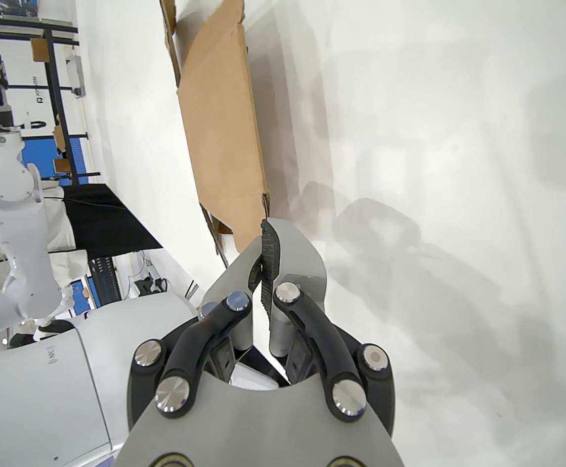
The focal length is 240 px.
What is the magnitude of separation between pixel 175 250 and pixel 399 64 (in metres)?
0.37

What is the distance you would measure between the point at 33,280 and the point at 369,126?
73.2cm

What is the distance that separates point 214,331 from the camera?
75 mm

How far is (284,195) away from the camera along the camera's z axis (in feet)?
0.59

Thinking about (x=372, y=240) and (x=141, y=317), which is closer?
(x=372, y=240)

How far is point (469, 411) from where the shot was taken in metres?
0.12

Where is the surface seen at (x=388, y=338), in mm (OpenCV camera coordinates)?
(64, 65, 147)

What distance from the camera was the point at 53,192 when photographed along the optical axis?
65.8 cm

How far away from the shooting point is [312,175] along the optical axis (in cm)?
15.7

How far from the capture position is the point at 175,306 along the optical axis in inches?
18.10

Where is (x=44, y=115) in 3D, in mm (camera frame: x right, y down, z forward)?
(-3568, -1768, 3149)

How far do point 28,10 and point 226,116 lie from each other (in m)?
5.78

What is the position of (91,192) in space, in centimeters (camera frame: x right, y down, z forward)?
(-66.6, -14.2, 77.3)

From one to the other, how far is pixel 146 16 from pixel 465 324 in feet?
1.37

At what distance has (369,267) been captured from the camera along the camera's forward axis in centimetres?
14.5

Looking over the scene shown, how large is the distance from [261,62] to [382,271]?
0.16m

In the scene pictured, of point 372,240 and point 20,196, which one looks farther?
point 20,196

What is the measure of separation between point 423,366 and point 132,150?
49.0cm

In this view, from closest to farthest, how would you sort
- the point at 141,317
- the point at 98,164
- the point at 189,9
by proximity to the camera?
the point at 189,9 < the point at 141,317 < the point at 98,164

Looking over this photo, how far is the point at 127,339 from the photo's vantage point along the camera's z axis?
0.37 m

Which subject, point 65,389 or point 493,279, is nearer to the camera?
point 493,279

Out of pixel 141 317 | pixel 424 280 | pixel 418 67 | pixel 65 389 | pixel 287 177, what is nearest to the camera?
pixel 418 67

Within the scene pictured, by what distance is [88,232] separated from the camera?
0.76 meters
